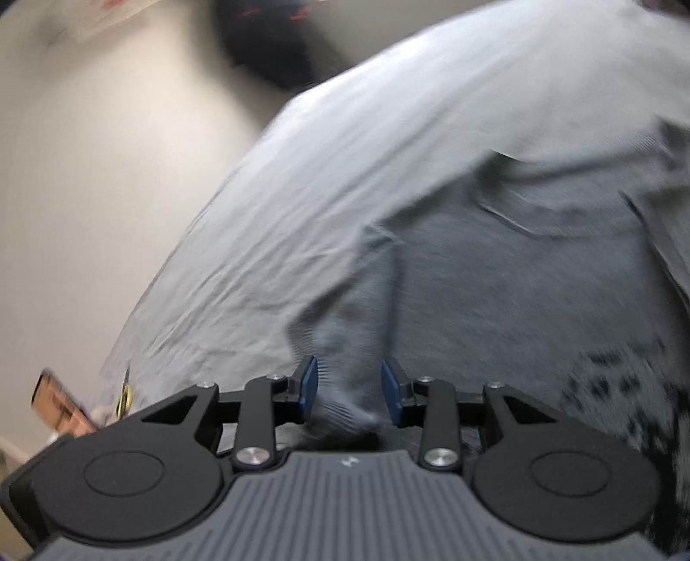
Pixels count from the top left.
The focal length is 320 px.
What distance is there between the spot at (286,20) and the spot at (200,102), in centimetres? 79.7 cm
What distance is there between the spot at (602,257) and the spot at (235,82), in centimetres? 233.0 cm
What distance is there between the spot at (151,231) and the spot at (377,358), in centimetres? 166.2 cm
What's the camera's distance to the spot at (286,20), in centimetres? 153.6 cm
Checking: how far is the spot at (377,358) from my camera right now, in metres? 0.185 m
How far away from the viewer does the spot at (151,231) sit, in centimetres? 143.0 cm
